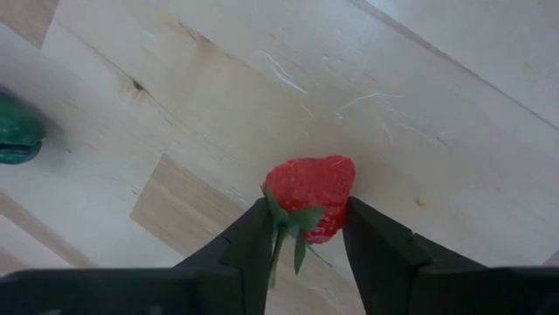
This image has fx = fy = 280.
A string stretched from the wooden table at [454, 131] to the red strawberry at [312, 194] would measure six centimetres.
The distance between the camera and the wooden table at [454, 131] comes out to eleven centimetres.
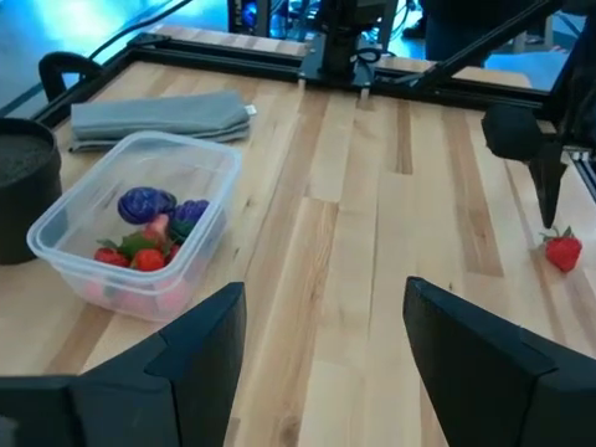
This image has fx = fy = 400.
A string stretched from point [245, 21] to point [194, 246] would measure two hundred fifty-seven centimetres.
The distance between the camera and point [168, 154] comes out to forty centimetres.
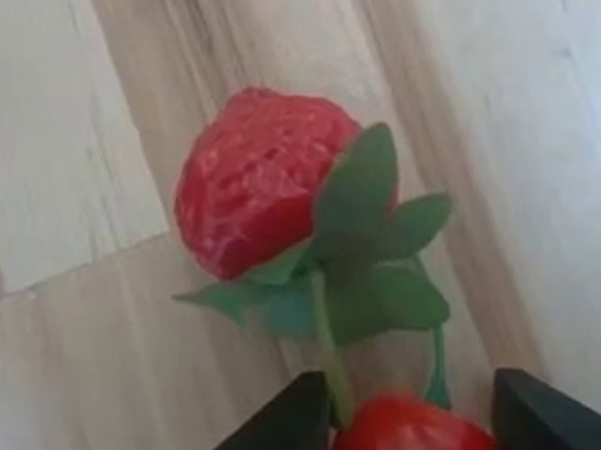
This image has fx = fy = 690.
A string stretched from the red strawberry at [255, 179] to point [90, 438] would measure six centimetres.
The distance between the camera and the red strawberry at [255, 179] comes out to nine centimetres.
